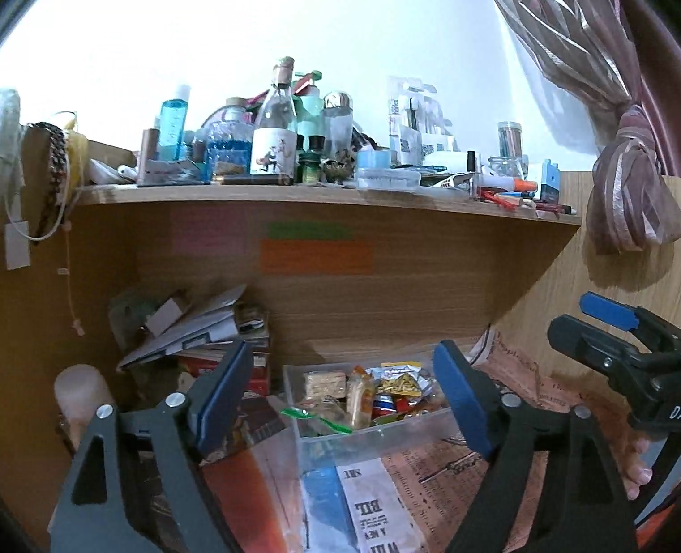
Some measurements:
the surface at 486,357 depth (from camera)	57 centimetres
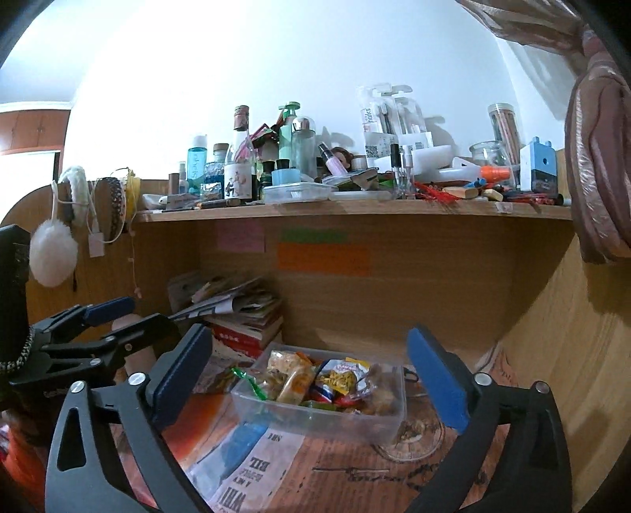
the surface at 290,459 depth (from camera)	26 centimetres
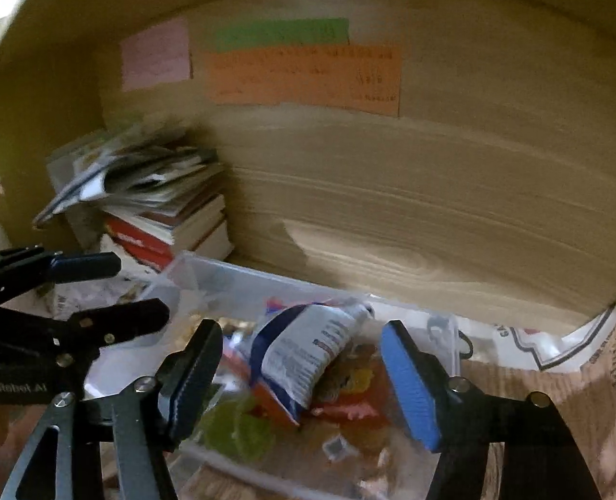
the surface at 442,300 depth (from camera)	31 centimetres
